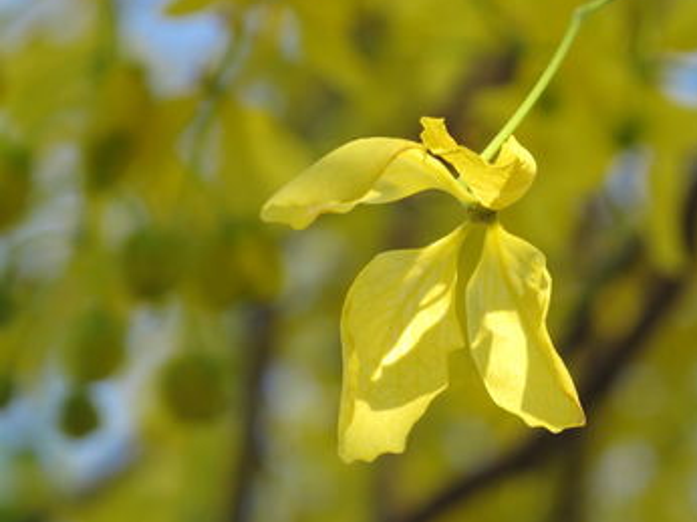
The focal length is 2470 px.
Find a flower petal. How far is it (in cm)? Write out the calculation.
Location: (397, 345)
Edges: (361, 458), (458, 228)
Span in pixels = sqrt((458 - 361)**2 + (458 - 228)**2) = 250 px
Real span ~ 3.4 cm
Depth = focal length * real span / span in pixels = 2470 * 3.4 / 250 = 33.6 cm
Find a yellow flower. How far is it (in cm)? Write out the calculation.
Location: (436, 291)
Edges: (387, 142), (528, 424)
Span in pixels = sqrt((528 - 387)**2 + (424 - 142)**2) = 315 px
Real span ~ 4.3 cm
Depth = focal length * real span / span in pixels = 2470 * 4.3 / 315 = 33.7 cm
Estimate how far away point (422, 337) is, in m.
0.340
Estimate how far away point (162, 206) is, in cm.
49.6
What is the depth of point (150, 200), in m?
0.497
